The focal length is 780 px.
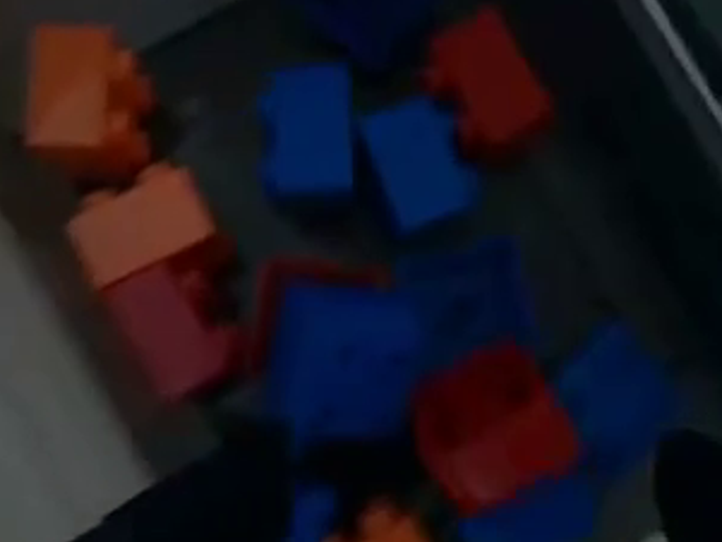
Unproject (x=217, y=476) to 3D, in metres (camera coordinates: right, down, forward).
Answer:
(-0.016, 0.023, 0.086)

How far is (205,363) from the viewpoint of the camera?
19.0 cm

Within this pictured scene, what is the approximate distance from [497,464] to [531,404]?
0.02 metres

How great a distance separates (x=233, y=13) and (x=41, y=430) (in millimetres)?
136

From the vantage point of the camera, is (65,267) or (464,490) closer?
(464,490)

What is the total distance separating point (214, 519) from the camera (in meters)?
0.08

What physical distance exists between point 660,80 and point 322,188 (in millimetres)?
87

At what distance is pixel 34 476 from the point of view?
22.4cm

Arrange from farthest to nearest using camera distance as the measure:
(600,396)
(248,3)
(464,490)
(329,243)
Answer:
(248,3) > (329,243) > (600,396) > (464,490)

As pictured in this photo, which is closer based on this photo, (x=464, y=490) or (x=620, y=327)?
(x=464, y=490)

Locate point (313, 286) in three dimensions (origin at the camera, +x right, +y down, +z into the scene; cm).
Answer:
(-1.1, 0.4, 19.2)

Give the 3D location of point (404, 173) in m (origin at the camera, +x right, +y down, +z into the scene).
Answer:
(0.011, -0.024, 0.200)

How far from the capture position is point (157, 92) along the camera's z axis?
0.23 m

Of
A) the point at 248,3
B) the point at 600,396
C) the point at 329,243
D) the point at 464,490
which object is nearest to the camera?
the point at 464,490

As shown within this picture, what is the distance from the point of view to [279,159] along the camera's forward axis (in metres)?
0.20

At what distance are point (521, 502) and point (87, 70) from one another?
153 millimetres

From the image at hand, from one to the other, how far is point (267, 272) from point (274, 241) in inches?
1.05

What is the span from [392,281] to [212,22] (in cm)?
10.3

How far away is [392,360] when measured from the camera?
0.18 metres

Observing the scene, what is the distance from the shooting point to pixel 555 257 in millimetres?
224

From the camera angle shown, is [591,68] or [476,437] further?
[591,68]

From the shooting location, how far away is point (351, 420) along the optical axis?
184 millimetres

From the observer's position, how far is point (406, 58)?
0.745 feet
